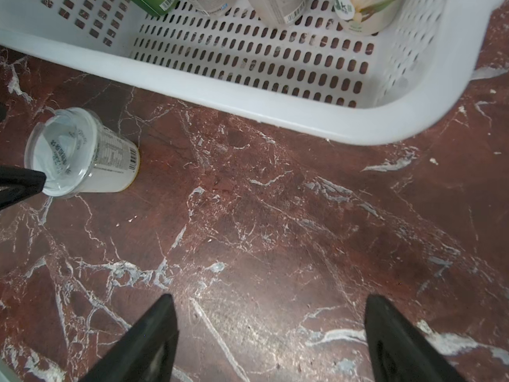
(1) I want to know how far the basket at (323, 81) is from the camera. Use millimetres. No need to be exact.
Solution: 223 millimetres
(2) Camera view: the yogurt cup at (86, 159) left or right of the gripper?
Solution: Left
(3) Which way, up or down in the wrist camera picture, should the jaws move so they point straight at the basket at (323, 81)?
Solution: Up
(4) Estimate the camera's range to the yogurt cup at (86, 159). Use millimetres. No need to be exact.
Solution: 210 millimetres
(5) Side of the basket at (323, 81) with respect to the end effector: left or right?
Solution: Right
